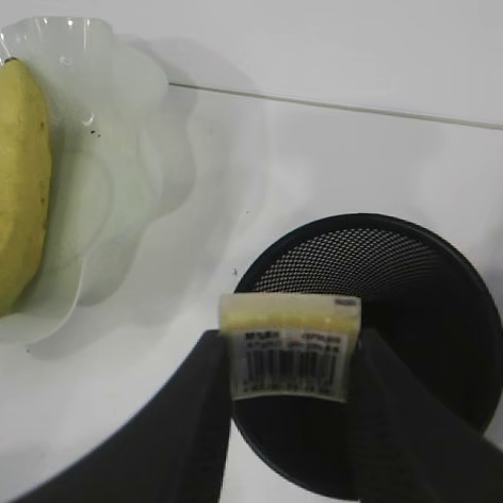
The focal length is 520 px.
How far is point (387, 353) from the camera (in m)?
0.10
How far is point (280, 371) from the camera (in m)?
0.12
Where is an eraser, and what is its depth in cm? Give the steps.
Position in the image: (290, 347)
Edges: (289, 395), (290, 293)
Span in the image = √((290 - 289)² + (395 - 293)²) = 102 px
Physical span ≈ 2.4 cm
Depth = focal length × physical span / span in the image = 520 × 2.4 / 102 = 12.2 cm
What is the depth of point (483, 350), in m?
0.15
